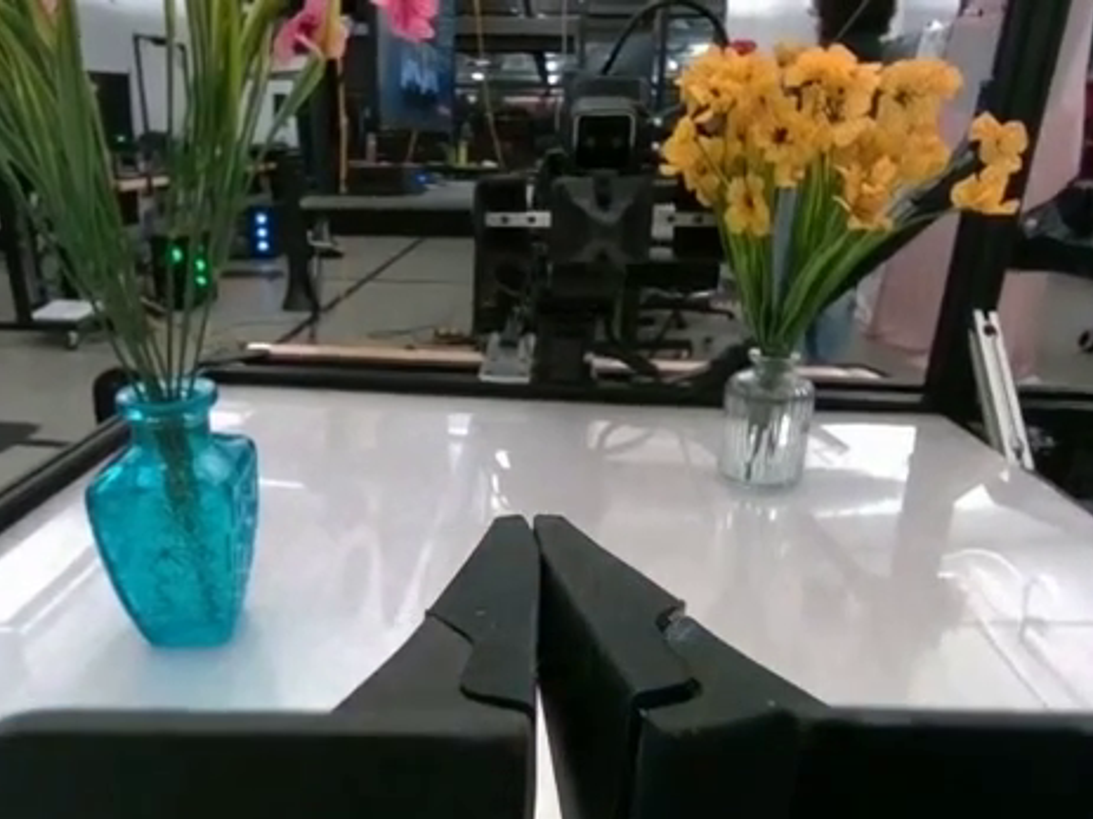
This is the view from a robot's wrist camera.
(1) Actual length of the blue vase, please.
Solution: 12.4 centimeters
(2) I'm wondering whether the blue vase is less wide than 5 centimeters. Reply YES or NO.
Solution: NO
